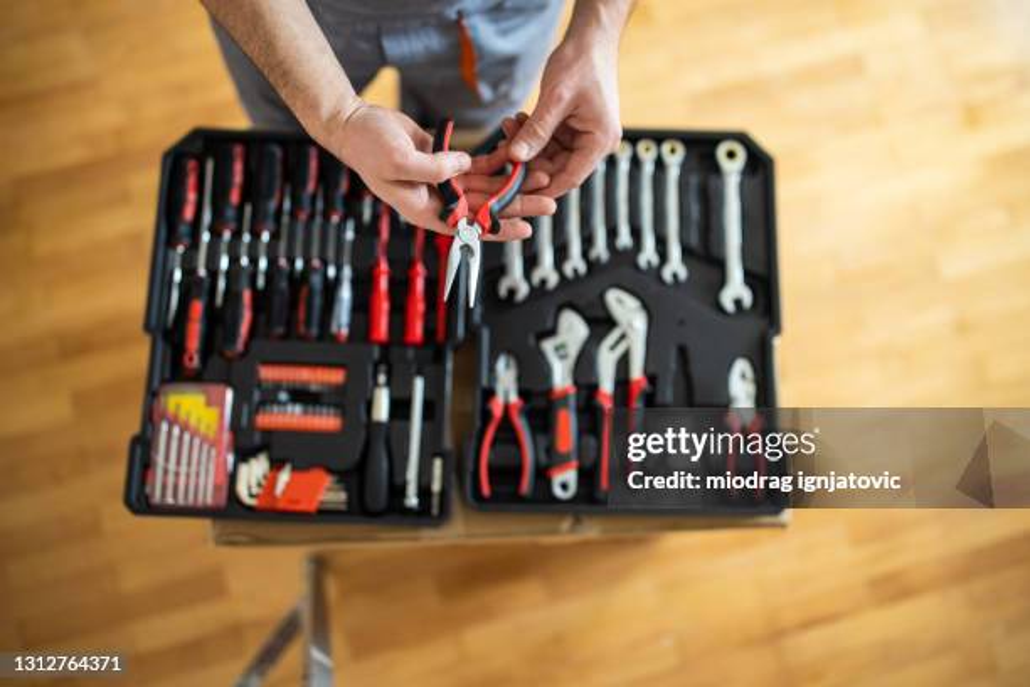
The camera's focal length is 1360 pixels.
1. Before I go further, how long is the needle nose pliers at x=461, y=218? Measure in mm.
173
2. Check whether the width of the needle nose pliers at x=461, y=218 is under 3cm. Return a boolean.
False
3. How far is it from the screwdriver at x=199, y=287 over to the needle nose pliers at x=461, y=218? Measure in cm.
33.9
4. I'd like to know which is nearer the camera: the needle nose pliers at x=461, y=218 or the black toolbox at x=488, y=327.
needle nose pliers
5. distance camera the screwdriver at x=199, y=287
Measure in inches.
55.9
